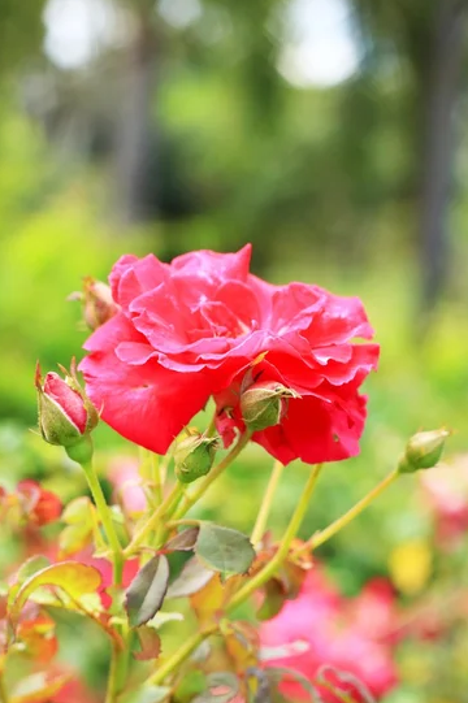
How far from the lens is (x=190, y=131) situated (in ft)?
27.4

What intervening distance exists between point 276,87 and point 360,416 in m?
4.11

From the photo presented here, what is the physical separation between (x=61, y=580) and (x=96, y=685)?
0.54 m

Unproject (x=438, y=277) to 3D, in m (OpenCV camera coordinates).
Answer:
(1.03, -0.37, 4.39)

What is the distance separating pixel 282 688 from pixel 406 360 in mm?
1671

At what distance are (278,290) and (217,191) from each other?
8075 millimetres

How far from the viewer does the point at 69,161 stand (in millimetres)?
8434

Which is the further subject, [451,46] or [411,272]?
[411,272]

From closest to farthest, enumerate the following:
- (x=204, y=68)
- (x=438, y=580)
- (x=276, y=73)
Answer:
(x=438, y=580)
(x=276, y=73)
(x=204, y=68)

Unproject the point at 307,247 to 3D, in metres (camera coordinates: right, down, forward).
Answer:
(0.72, -1.02, 8.49)

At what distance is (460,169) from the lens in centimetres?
645

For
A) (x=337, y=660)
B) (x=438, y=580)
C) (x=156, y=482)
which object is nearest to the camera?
(x=156, y=482)

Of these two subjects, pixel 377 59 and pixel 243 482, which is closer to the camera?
pixel 243 482

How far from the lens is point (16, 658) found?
1.51ft

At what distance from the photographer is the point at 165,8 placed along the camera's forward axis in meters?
5.36

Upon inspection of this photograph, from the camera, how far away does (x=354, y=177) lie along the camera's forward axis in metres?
5.48

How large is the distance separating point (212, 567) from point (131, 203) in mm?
5502

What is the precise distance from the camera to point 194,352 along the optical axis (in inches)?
11.2

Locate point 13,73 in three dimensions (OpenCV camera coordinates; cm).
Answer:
(-99, -125, 389)

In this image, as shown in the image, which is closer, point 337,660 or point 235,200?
point 337,660

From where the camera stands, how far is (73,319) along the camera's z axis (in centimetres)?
138

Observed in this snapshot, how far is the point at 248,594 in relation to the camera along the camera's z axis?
34 cm

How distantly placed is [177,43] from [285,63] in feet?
5.41
